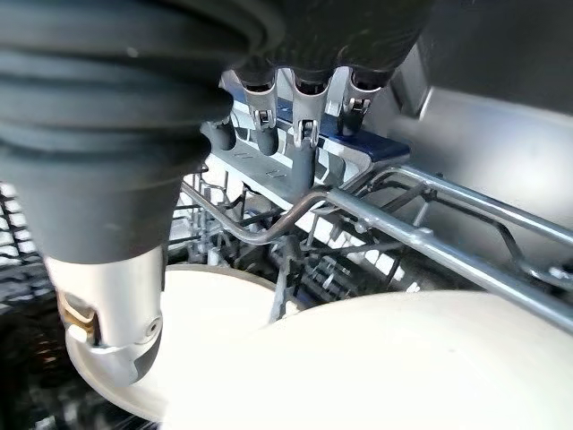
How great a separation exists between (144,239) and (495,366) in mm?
116

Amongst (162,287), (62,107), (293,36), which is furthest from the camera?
(162,287)

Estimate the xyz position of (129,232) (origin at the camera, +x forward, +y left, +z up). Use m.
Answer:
(0.064, 0.033, -0.001)

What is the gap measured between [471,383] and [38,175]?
126 mm

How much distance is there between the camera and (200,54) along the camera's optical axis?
4.7cm

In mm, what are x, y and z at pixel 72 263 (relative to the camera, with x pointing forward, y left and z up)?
(67, 48, -8)

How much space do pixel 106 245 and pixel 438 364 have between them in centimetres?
10.9

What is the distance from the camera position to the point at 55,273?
72 mm

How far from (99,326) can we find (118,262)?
0.026m

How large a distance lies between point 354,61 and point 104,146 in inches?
2.67

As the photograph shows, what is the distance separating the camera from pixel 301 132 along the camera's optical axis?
0.440ft

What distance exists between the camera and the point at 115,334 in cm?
8.9

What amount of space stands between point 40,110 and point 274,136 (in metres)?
0.127

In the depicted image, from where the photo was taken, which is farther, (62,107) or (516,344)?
(516,344)

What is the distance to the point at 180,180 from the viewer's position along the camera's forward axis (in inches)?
2.61

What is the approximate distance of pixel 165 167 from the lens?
54mm

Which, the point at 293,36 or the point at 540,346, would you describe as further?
the point at 540,346

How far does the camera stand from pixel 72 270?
0.228 feet

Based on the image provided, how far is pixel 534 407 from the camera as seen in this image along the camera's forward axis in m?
0.083

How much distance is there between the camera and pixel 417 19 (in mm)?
66

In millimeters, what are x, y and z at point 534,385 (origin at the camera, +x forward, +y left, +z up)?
(87, -81, -49)

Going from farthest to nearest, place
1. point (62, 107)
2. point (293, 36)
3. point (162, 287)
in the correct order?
point (162, 287) > point (293, 36) > point (62, 107)

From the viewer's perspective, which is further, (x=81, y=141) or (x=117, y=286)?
(x=117, y=286)
